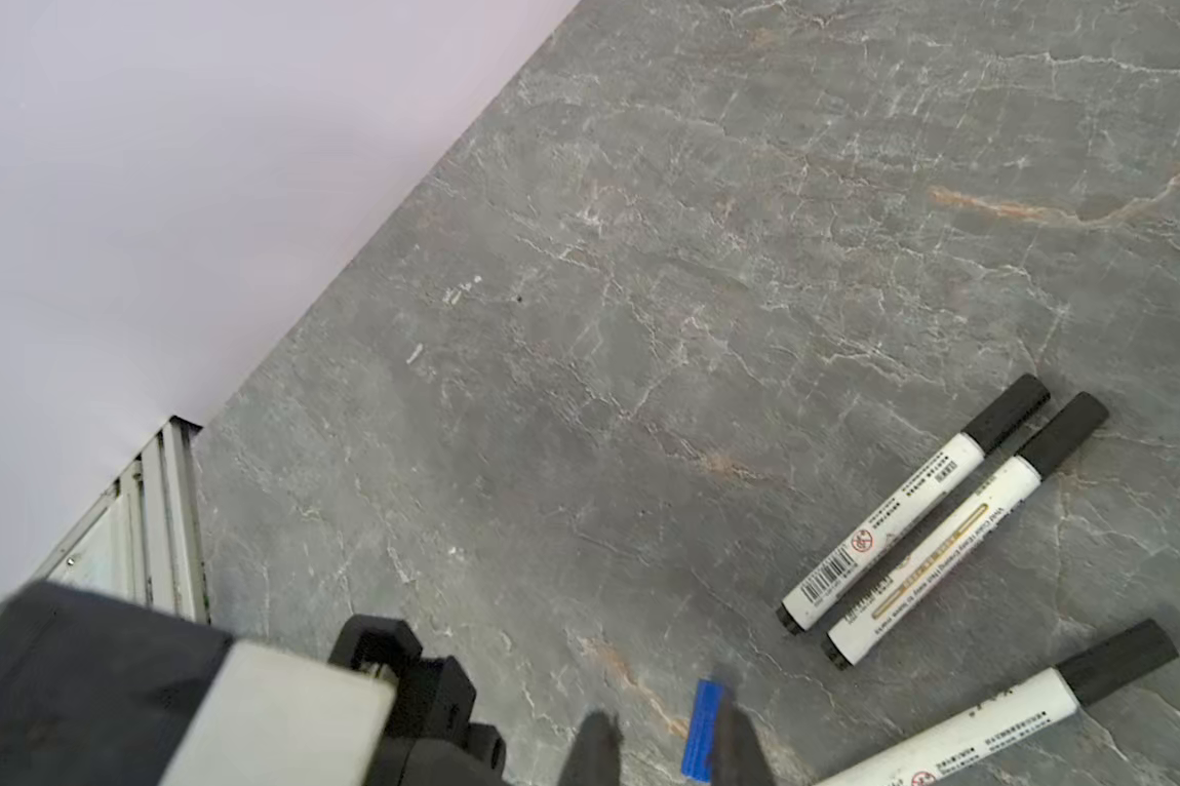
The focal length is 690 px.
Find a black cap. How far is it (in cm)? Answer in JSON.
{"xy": [1137, 650], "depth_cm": 22.4}
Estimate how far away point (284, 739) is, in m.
0.08
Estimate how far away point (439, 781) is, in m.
0.14
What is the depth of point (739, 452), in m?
0.34
